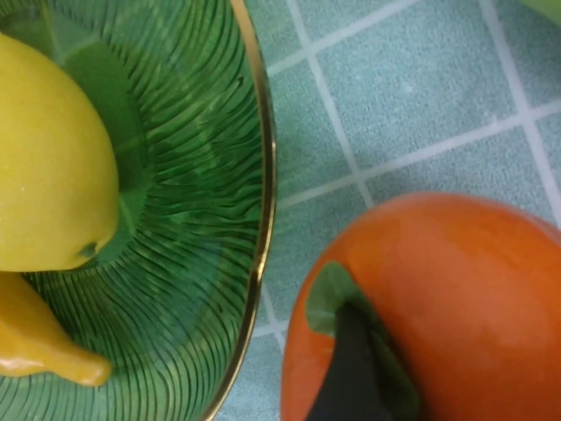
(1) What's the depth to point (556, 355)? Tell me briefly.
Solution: Depth: 82 mm.
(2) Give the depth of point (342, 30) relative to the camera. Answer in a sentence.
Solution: I'd estimate 156 mm.
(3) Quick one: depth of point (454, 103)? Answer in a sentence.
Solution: Point (454, 103) sits about 145 mm away.
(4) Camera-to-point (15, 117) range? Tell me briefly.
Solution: Roughly 159 mm.
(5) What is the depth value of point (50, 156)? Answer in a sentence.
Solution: I'd estimate 162 mm.
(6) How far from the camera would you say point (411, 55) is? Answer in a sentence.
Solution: The depth is 148 mm.
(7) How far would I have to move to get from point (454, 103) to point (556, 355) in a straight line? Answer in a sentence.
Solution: My estimate is 82 mm.
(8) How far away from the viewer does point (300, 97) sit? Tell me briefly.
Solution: 166 mm.
